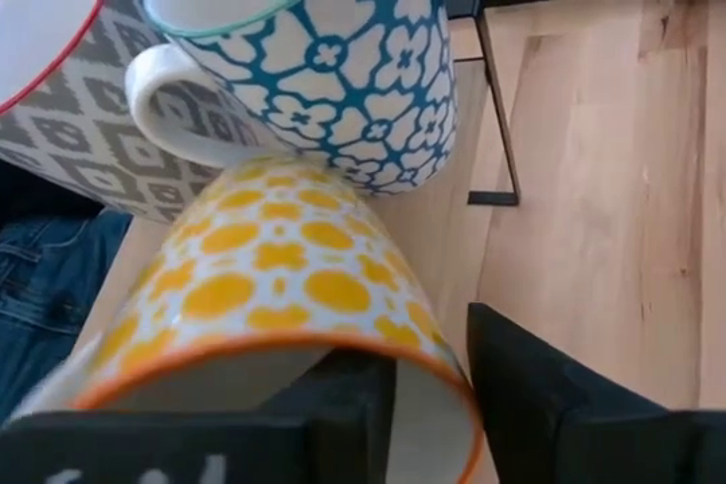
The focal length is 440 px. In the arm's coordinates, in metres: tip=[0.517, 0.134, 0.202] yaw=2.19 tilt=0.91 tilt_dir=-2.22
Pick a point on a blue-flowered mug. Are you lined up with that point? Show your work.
Blue-flowered mug: pixel (334, 66)
Spot straight below the gripper: (436, 318)
Gap right in the image ≈ -0.018 m
Gap up in the image ≈ 0.067 m
Image right, in the arm's axes = (cos(yaw), sin(yaw)) = (cos(2.19), sin(2.19)) = (-0.580, 0.814)
Image up, in the arm's axes = (-sin(yaw), cos(yaw)) = (-0.814, -0.580)
Move = gap right × image right + gap up × image up = -0.018 × (-0.580, 0.814) + 0.067 × (-0.814, -0.580) = (-0.044, -0.054) m
Goal = tip + move = (0.517, 0.134) + (-0.044, -0.054) = (0.473, 0.080) m
Distance to move = √((-0.044)² + (-0.054)²) = 0.070 m
Lined up (within 0.02 m)? 0.070 ≥ 0.02, so no
